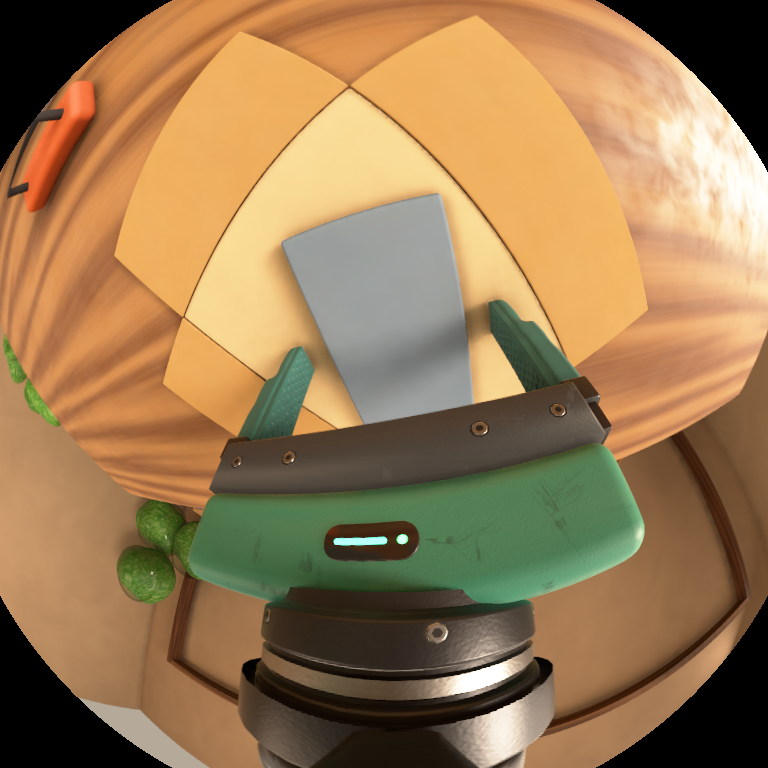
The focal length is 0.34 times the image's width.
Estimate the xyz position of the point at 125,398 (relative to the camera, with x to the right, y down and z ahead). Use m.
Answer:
(-0.300, 0.017, 0.202)

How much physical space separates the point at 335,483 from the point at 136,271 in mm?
199

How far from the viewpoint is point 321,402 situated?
0.614 ft

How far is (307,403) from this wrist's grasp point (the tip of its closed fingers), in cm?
8.4

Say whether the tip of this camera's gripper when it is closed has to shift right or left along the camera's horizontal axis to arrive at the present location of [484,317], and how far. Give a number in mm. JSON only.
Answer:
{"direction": "right", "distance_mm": 51}

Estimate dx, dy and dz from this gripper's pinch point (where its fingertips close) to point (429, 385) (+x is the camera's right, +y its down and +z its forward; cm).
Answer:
(2.2, 2.8, 1.4)

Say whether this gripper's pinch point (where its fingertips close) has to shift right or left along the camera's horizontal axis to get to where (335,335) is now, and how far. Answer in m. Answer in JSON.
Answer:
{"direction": "left", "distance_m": 0.033}

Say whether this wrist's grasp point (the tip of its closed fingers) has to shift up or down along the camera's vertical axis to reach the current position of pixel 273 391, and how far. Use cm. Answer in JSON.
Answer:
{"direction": "down", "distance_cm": 3.1}

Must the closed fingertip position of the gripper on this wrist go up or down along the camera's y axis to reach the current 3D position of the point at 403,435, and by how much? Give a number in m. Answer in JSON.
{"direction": "down", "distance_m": 0.040}

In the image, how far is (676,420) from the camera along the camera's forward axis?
0.209m

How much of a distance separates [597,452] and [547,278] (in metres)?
0.118

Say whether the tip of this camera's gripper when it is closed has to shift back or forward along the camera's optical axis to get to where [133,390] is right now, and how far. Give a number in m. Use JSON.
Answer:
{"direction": "forward", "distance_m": 0.043}

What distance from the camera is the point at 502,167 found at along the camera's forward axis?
0.087 meters

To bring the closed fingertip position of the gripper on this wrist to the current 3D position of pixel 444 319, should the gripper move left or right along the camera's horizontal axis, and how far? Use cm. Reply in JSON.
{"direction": "right", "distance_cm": 2.6}

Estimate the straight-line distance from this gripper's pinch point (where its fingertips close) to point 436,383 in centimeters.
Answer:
4.0

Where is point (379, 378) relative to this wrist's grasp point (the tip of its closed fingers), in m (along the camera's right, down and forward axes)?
(-0.009, 0.024, 0.012)

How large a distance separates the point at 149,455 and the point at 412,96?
48.5 centimetres

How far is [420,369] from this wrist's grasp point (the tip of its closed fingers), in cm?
2.5

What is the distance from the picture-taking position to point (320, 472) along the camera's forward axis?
61 millimetres

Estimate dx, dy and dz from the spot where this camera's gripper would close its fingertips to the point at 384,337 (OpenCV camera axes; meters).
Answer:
(-0.006, 0.002, -0.007)
